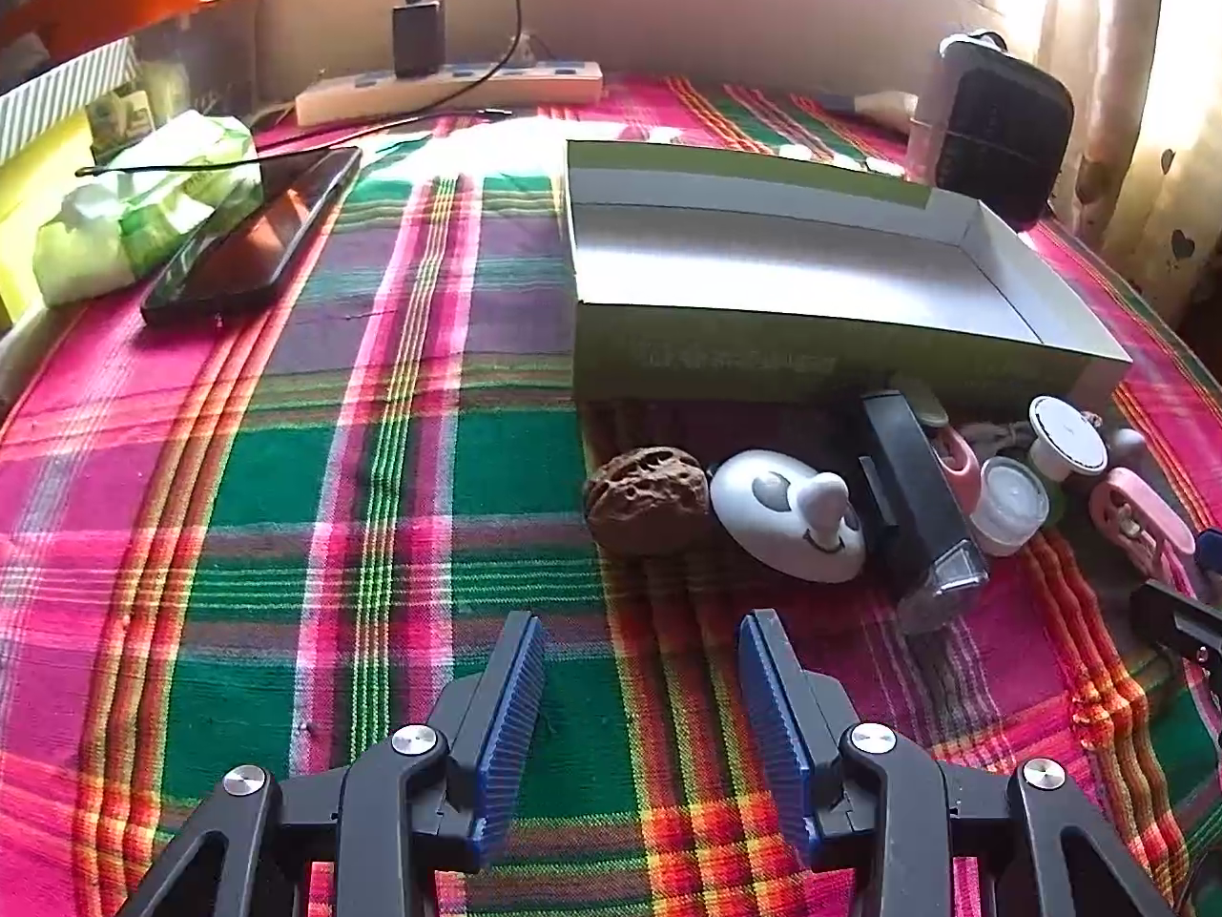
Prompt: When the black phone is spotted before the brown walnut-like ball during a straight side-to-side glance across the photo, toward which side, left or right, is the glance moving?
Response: right

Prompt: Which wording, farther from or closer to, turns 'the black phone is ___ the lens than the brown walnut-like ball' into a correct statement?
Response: farther from

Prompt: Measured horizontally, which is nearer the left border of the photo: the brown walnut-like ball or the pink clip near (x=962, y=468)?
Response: the brown walnut-like ball

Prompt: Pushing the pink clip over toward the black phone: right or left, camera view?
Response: left

